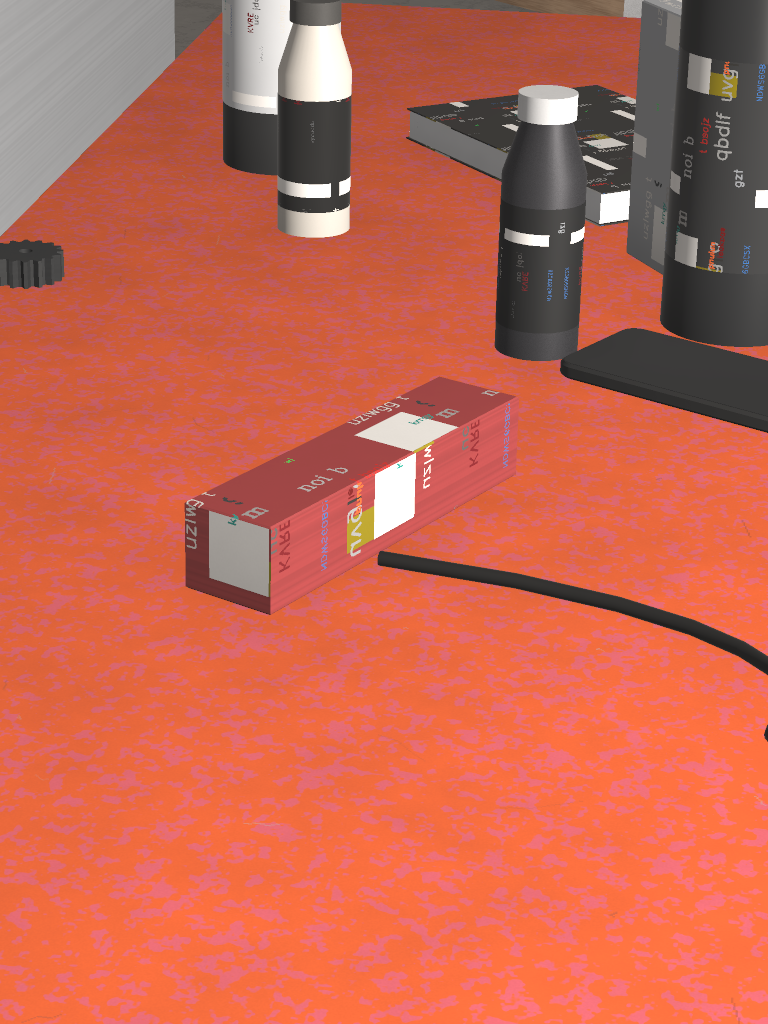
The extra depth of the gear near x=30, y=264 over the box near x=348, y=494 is 0.3 meters.
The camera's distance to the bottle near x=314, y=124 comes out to 1.4 meters.
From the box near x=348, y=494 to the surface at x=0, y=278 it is 0.4 meters.
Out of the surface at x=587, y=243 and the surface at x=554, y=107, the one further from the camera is the surface at x=587, y=243.
